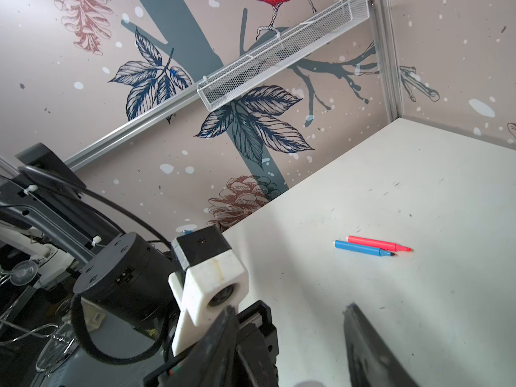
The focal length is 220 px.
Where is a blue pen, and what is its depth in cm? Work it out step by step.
Location: (360, 248)
Endpoints: (334, 243), (391, 255)
Size in the image = √((391 - 334)² + (255 - 243)²) = 58 px
Actual size ≈ 11.2 cm
Depth = focal length · actual size / size in the image = 220 · 11.2 / 58 = 42.5 cm
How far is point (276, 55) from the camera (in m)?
0.56
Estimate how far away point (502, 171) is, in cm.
43.7
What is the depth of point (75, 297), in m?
0.18
